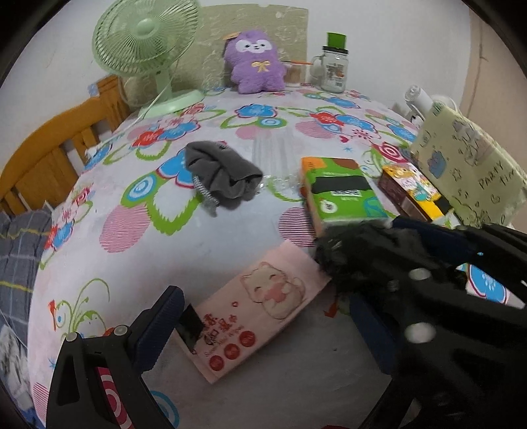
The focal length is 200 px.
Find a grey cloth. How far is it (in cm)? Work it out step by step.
Location: (229, 176)
Edge pixels: (206, 189), (234, 151)
Size in pixels = sqrt((234 - 206)**2 + (189 - 151)**2) = 47 px
Actual size ~ 3.4 cm
Depth = focal length * actual size / size in pixels = 200 * 3.4 / 47 = 14.5 cm
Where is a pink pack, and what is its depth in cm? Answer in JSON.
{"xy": [255, 306], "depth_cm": 10.2}
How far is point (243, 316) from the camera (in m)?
0.099
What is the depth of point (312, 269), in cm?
11.7
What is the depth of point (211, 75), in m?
0.445
